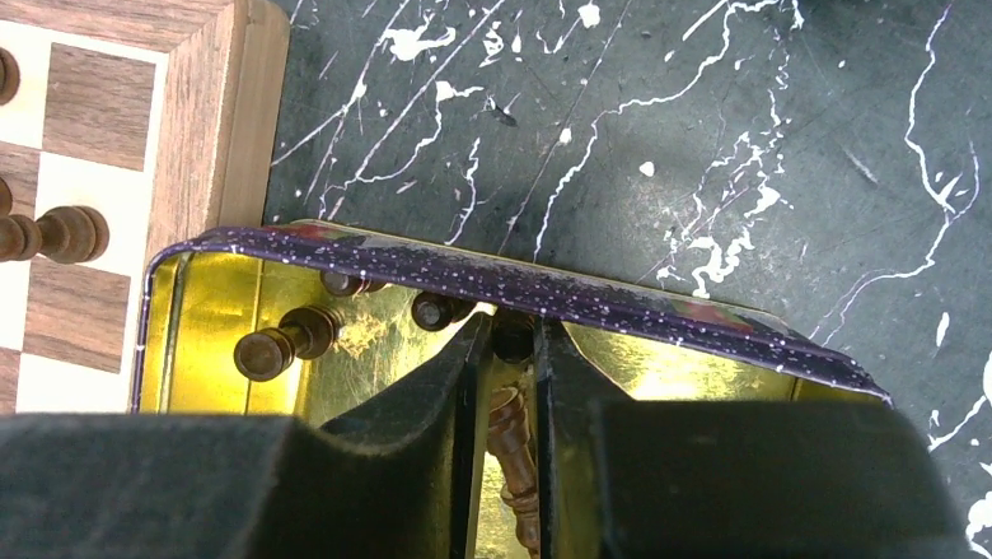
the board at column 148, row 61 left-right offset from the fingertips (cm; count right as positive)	-9.8
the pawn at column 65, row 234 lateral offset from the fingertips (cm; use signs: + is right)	-11.8
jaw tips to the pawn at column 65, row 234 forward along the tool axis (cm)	1.7
